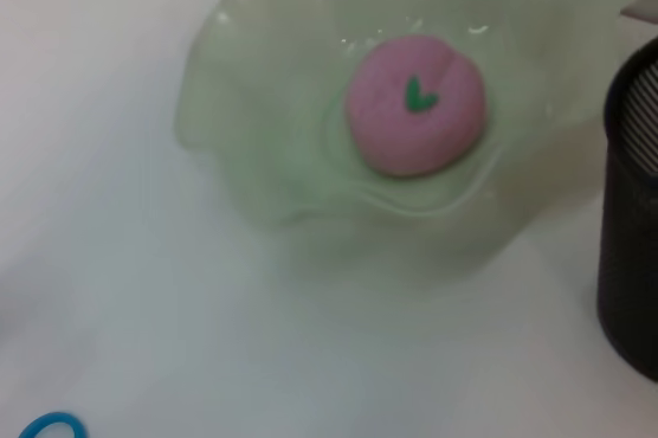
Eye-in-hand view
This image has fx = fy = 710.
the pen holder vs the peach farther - The peach.
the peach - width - 6.4 cm.
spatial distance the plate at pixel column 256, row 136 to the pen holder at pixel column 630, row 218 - 20.6 cm.
